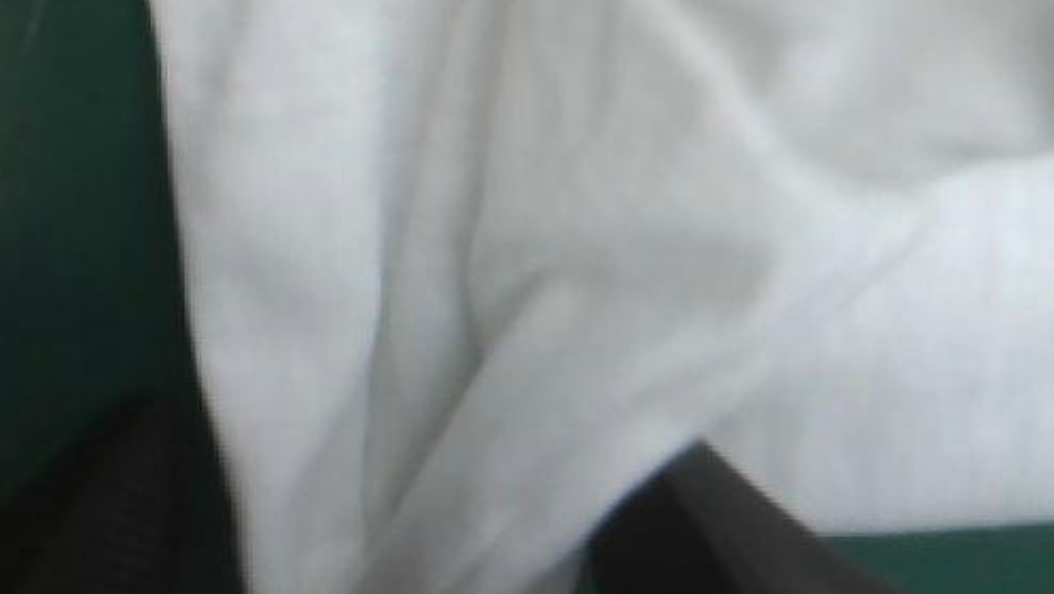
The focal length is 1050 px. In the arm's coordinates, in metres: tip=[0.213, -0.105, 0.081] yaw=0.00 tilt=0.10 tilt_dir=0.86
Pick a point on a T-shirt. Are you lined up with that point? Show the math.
T-shirt: pixel (393, 370)
Where the gripper would land: (397, 464)
Error right in the picture ≈ -0.001 m
Error up in the picture ≈ 0.011 m
Picture right, in the arm's axes = (cos(yaw), sin(yaw)) = (cos(0.00), sin(0.00)) = (1.000, 0.000)
Picture up, in the arm's axes = (-sin(yaw), cos(yaw)) = (0.000, 1.000)
Move = error right × picture right + error up × picture up = -0.001 × (1.000, 0.000) + 0.011 × (0.000, 1.000) = (-0.001, 0.011) m
Goal = tip + move = (0.213, -0.105) + (-0.001, 0.011) = (0.212, -0.094) m
Length of the move = √((-0.001)² + 0.011²) = 0.011 m
Lined up (within 0.02 m)? 0.011 < 0.02, so yes
